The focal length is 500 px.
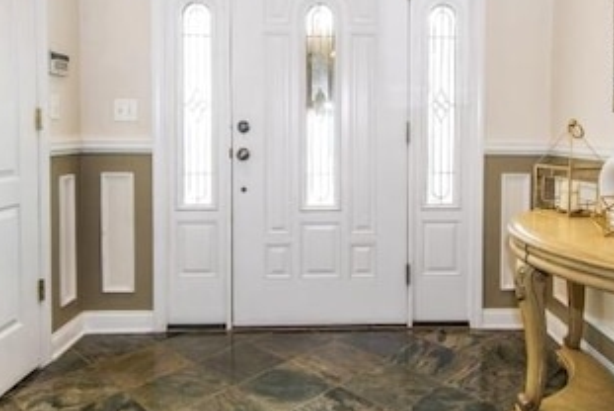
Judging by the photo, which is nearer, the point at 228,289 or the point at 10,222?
the point at 10,222

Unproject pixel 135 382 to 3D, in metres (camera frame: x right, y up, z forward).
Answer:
(-0.72, -0.73, 2.32)

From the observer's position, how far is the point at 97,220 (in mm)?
2757

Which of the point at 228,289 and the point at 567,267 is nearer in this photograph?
the point at 567,267

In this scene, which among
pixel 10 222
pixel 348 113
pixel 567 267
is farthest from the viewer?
pixel 348 113

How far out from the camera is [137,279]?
9.22 ft

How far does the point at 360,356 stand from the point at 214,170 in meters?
1.20

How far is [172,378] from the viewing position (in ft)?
7.69

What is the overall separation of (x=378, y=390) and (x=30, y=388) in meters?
1.46

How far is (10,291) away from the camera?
2240 mm

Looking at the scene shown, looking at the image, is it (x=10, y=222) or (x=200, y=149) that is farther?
(x=200, y=149)

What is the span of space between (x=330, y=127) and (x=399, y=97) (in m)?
0.41

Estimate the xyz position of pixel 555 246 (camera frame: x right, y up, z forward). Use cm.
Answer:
(75, -11, 145)

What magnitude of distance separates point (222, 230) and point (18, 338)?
98cm

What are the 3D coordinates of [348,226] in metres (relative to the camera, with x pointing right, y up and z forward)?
(0.24, -0.10, 2.73)

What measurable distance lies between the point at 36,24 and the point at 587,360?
282cm

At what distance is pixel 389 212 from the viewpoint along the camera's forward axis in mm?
2703

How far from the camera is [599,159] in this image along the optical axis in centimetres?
209

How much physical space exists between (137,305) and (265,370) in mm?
869

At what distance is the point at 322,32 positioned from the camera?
257 cm

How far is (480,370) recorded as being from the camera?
7.48 ft

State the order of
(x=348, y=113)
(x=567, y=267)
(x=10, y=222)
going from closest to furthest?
1. (x=567, y=267)
2. (x=10, y=222)
3. (x=348, y=113)

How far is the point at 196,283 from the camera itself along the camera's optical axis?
9.22ft
